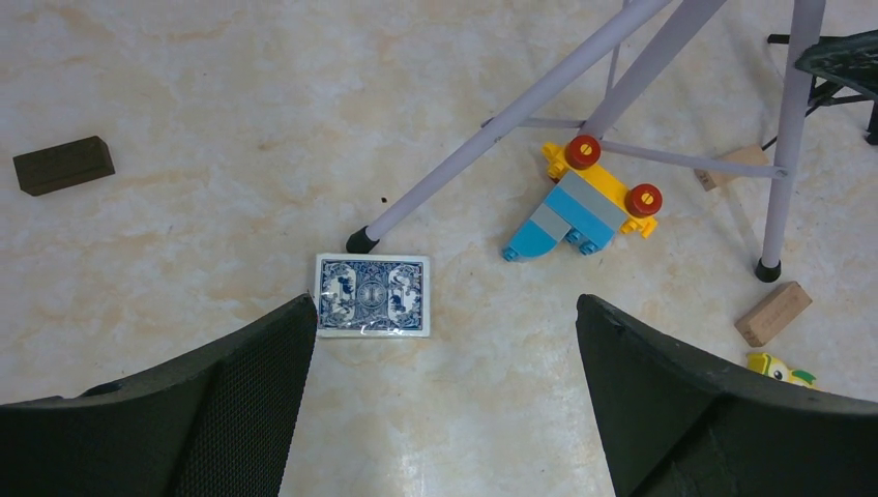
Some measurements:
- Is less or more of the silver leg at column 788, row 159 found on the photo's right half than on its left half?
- more
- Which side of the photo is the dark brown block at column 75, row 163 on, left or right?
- left
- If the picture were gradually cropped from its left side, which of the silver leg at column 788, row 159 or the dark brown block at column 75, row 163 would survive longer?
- the silver leg
